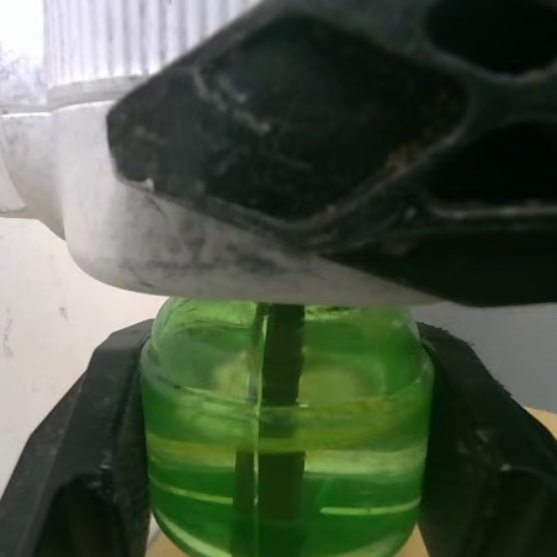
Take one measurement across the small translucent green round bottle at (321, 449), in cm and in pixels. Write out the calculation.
Actual span: about 3.8 cm
Edge pixels: (148, 441), (424, 454)
Apparent span = sqrt((424 - 148)^2 + (454 - 441)^2) = 276 px
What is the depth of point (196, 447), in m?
0.06
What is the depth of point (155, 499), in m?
0.07
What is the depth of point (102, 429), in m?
0.06
